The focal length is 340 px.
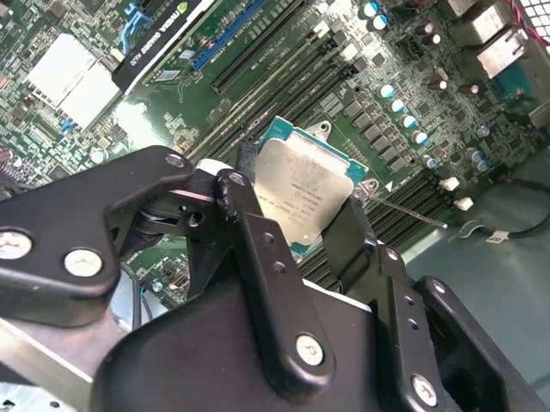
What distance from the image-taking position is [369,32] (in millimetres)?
214

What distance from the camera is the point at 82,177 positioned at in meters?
0.079

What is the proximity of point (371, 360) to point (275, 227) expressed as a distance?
3.9 cm

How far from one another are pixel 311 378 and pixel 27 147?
261 millimetres

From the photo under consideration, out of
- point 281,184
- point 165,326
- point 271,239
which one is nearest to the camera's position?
point 165,326

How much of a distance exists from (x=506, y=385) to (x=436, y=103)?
0.195 m

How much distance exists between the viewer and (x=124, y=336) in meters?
0.060

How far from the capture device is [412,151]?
0.243m

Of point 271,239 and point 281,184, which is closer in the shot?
point 271,239

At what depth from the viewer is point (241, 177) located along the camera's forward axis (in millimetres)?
115

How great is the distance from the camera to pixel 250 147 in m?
0.142

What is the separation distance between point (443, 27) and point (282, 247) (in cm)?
20.6

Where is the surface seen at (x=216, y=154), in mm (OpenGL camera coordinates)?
(-40, 34, -238)

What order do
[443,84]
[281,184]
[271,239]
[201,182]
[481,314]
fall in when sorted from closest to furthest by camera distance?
[271,239], [201,182], [281,184], [481,314], [443,84]

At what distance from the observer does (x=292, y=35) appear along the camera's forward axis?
213 millimetres

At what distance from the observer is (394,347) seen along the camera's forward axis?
0.246 feet

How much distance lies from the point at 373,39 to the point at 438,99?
62mm

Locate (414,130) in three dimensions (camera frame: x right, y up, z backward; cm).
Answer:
(9.9, 5.1, -23.7)

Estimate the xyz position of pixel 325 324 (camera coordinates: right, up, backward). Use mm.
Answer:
(12, -28, -80)

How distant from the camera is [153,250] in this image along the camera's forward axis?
267 mm

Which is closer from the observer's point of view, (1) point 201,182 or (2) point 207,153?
(1) point 201,182

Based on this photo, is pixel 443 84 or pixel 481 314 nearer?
pixel 481 314

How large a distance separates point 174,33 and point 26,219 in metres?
0.117
